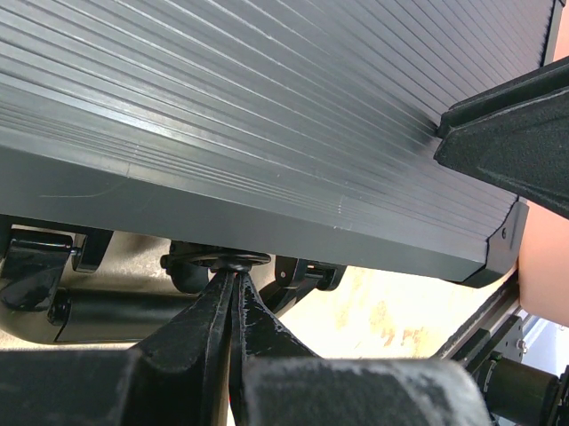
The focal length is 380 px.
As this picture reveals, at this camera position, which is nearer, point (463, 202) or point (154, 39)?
point (154, 39)

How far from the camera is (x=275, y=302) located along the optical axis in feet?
0.64

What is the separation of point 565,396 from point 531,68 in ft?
1.13

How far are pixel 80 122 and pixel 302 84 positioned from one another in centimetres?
5.8

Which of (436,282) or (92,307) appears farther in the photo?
(436,282)

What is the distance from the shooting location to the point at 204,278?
0.16 meters

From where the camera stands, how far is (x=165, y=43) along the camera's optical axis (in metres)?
0.08

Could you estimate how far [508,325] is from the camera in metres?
0.49

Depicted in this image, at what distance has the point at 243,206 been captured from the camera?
0.09m

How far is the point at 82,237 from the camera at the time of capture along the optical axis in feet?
0.38

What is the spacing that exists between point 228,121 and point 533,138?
0.10 m

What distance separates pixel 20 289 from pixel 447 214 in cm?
16.2

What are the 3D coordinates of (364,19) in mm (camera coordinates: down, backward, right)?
(-59, -118, 24)

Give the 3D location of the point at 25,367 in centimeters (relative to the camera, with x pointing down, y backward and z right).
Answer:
(1.3, -3.1, -2.2)

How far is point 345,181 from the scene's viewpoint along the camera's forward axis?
119mm

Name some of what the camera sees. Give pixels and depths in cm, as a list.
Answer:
- small round black fitting [216,259]: 13.8 cm
- handle [76,311]: 13.9 cm

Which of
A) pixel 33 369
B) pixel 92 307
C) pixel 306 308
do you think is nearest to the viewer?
pixel 33 369

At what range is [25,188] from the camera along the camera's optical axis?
0.214 feet
